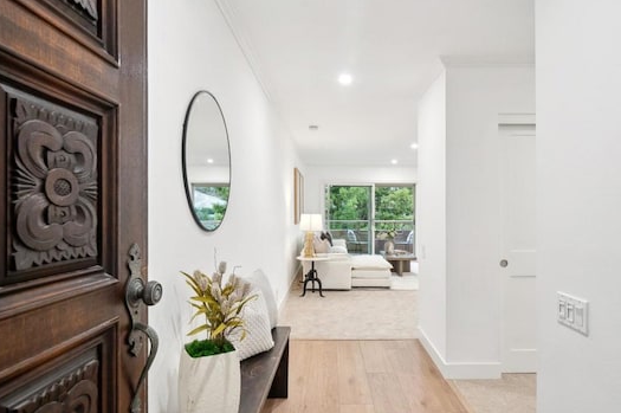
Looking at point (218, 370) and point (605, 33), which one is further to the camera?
point (218, 370)

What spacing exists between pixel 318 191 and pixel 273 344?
6751 millimetres

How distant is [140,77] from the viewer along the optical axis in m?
0.94

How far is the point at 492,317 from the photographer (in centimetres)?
284

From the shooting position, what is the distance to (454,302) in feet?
9.33

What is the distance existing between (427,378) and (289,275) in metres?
3.42

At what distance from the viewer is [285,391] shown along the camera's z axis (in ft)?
8.39

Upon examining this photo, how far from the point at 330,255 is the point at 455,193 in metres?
3.90

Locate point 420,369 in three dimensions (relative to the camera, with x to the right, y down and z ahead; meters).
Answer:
(0.94, 1.39, 2.97)

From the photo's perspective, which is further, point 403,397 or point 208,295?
point 403,397

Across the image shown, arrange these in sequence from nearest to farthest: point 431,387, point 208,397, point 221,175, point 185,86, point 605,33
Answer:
point 605,33
point 208,397
point 185,86
point 221,175
point 431,387

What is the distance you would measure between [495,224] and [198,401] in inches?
99.2

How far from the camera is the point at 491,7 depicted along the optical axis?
217 cm

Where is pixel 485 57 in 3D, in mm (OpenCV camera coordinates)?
(1406, -1192, 2793)

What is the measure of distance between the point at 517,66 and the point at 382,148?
4249 mm

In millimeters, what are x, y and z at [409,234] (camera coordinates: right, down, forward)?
(2537, 717, 8915)

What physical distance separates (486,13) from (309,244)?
174 inches

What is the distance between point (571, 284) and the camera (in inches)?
47.0

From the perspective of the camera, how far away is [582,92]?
3.78 ft

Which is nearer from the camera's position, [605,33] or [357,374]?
[605,33]

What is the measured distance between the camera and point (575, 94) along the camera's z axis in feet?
3.91

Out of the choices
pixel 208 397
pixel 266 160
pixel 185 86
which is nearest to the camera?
pixel 208 397

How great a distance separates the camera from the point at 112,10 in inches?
32.5
